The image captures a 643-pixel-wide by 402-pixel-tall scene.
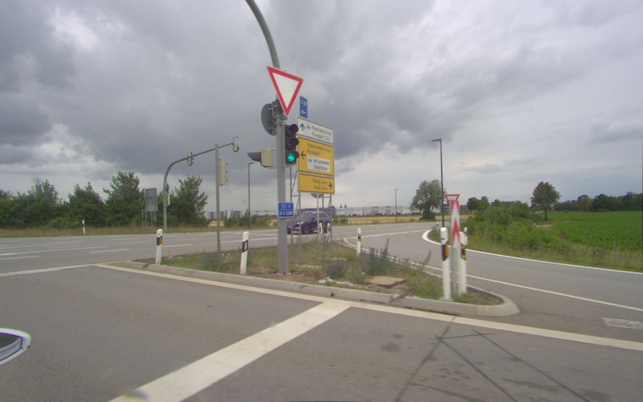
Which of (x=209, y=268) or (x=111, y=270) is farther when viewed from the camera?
(x=111, y=270)

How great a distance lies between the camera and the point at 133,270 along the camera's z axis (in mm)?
8736

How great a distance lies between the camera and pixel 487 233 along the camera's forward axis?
20.8 meters

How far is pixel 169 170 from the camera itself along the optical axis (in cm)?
2787

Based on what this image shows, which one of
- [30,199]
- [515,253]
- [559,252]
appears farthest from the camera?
[30,199]

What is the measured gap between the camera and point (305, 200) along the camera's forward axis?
7.84 metres

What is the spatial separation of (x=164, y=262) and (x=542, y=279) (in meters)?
10.5

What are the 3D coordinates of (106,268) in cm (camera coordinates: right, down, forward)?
(-590, 161, 899)

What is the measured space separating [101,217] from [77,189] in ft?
13.7

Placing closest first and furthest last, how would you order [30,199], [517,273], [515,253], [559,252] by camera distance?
[517,273] → [515,253] → [559,252] → [30,199]

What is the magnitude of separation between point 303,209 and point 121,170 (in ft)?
127

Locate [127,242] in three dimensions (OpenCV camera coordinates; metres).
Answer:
(-10.31, 1.79, 17.43)

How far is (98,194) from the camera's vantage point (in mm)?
37318

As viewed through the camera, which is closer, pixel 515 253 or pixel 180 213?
pixel 515 253

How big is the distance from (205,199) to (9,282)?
3153cm

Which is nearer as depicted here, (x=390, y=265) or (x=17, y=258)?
(x=390, y=265)

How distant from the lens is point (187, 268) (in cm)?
826

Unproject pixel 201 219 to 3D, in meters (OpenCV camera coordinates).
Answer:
(-14.20, 1.38, 38.74)

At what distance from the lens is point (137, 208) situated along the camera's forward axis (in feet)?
122

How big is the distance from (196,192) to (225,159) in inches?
1114

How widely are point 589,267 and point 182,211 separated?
36302 millimetres

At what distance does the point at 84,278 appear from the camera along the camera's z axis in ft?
24.9

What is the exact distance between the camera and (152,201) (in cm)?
2941
